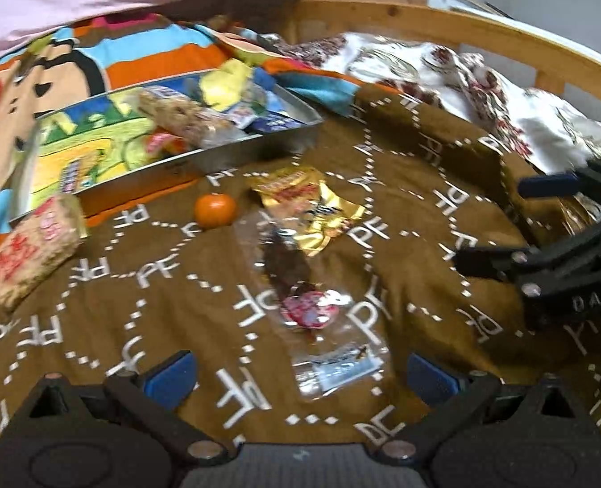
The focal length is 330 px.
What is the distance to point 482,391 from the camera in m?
0.075

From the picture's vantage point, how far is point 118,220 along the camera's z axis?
0.266 metres

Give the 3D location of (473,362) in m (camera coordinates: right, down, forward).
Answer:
(0.090, 0.059, 0.146)

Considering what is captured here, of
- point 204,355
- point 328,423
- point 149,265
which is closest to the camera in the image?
point 328,423

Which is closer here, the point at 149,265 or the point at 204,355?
the point at 204,355

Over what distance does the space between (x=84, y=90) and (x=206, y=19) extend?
1.263 feet

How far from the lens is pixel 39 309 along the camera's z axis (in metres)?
0.169

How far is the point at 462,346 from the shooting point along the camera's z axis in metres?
0.154

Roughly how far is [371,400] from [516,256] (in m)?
0.099

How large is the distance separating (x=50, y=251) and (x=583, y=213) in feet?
1.473

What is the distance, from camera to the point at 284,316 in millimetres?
186

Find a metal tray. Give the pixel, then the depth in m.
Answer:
[255, 141], 0.316 m

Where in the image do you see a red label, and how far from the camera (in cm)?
(308, 310), 18.5 cm

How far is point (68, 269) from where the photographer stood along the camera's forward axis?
20.2 centimetres

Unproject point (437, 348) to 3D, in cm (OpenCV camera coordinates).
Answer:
(7.2, 5.4, 15.7)

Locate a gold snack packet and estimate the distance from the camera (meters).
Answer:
(309, 207), 0.253 meters

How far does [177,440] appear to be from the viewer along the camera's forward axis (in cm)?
5.9

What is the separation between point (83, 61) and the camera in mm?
425

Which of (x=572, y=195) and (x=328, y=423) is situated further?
(x=572, y=195)

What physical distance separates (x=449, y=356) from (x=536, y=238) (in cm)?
13.7
